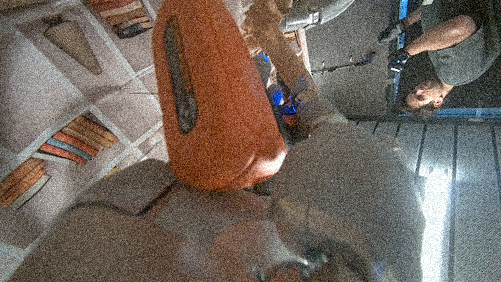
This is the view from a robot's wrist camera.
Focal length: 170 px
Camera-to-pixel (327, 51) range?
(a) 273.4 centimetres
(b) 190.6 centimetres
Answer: (b)
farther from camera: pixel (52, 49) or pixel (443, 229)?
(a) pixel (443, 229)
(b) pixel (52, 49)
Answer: (a)
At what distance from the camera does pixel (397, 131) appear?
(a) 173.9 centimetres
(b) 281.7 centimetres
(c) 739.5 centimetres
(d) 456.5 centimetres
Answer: (a)
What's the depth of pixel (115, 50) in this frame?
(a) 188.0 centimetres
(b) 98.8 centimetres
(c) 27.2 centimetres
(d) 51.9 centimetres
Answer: (d)
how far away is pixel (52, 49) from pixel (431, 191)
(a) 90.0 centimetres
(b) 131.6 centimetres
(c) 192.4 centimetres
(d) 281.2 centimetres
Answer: (c)
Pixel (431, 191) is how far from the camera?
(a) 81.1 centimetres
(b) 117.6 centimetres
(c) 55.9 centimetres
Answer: (b)
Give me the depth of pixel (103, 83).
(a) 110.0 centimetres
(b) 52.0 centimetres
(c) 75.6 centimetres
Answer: (b)
